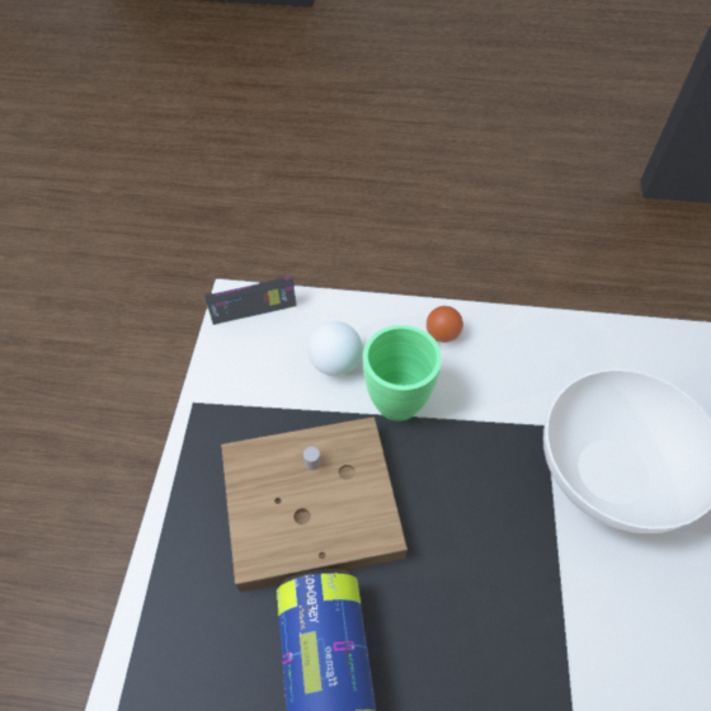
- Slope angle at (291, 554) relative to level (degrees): 0 deg
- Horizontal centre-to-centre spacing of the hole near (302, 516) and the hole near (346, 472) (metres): 0.057 m
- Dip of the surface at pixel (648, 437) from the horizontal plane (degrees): 37 deg
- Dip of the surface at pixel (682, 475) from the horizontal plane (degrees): 43 deg
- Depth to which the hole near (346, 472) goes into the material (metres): 0.006 m
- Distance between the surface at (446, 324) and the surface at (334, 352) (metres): 0.124 m
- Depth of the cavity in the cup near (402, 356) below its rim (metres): 0.078 m
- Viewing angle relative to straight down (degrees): 34 deg
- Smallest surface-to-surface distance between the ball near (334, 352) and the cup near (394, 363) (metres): 0.019 m
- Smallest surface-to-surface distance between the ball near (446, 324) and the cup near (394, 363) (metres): 0.048 m
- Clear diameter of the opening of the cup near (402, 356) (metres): 0.063 m
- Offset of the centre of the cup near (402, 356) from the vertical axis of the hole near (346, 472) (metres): 0.103 m
